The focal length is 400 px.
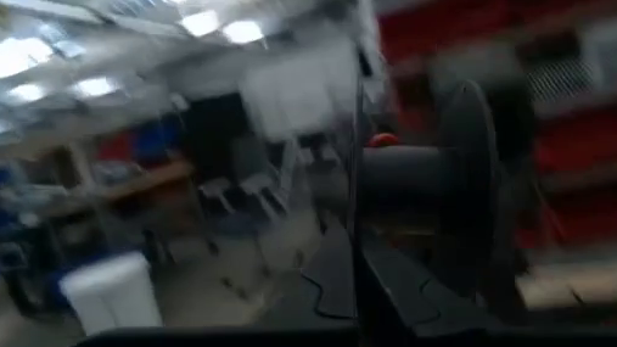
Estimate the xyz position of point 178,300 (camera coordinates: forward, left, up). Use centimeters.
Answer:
(324.8, 106.8, -104.0)

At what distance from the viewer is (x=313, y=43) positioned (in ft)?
15.48

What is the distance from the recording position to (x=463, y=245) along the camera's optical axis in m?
0.12

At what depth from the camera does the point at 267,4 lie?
462.3 cm

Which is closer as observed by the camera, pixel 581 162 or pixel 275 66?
pixel 581 162

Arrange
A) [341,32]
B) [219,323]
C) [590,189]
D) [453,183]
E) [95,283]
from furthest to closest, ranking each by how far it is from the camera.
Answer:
[341,32], [219,323], [95,283], [590,189], [453,183]

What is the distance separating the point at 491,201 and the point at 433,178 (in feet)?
0.07

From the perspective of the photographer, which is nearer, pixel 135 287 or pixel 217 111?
pixel 135 287

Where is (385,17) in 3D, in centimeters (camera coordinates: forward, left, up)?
(183.0, -35.8, 72.7)

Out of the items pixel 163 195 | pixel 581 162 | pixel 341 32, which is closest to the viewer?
pixel 581 162

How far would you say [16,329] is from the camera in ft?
11.90

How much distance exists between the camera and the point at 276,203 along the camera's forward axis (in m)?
3.09

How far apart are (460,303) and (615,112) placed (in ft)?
7.55

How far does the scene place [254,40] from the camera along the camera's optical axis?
4.70 meters

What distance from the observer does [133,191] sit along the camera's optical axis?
145.34 inches

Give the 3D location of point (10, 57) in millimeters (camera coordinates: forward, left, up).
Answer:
(4194, 3109, 1206)

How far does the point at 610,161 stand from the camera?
165.3 cm

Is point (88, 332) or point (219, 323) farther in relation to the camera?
point (219, 323)

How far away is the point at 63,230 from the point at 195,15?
2692 millimetres

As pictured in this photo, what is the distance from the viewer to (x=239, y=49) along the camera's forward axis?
4.70m

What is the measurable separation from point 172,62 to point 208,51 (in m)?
0.44

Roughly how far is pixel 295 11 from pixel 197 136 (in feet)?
6.15

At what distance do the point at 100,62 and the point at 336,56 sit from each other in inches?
106.26
